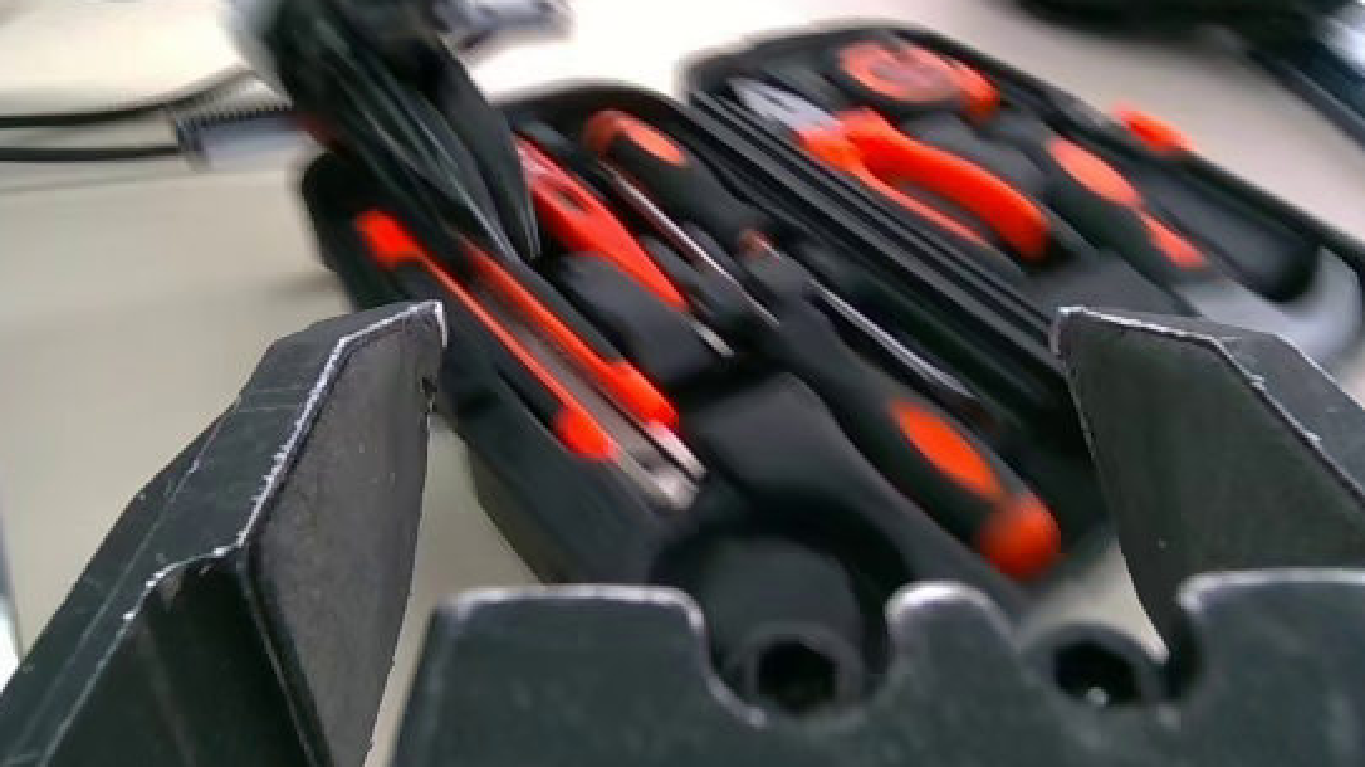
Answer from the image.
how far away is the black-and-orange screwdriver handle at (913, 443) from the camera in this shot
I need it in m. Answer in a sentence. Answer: From where the picture was taken, the black-and-orange screwdriver handle at (913, 443) is about 0.238 m away.
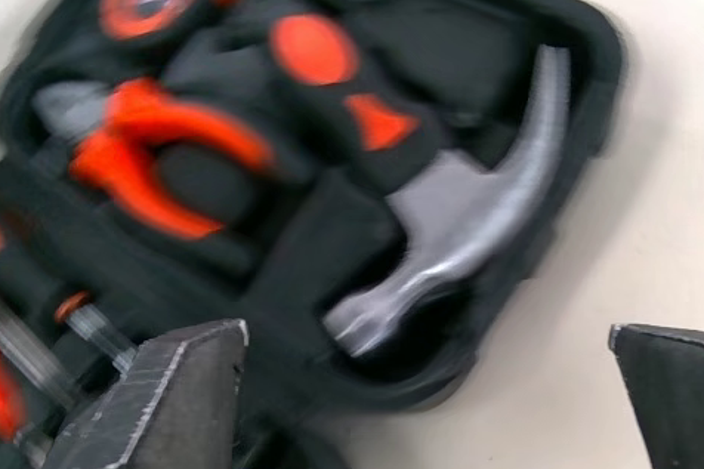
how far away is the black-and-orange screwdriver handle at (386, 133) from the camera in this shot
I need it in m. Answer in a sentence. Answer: From where the picture was taken, the black-and-orange screwdriver handle at (386, 133) is about 0.181 m away.
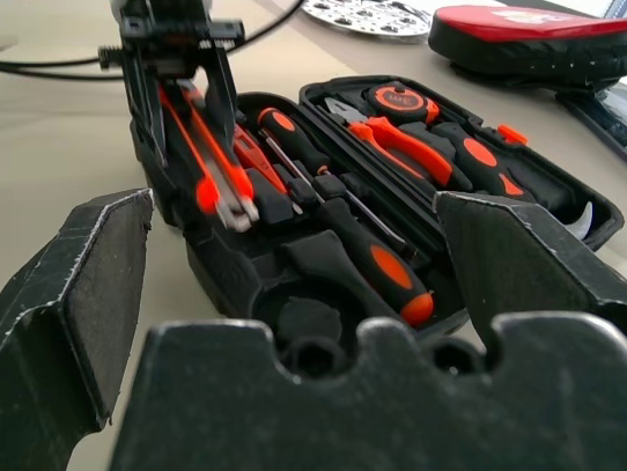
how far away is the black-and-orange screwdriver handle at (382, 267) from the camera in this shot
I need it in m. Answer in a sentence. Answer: From where the picture was taken, the black-and-orange screwdriver handle at (382, 267) is about 0.246 m away.
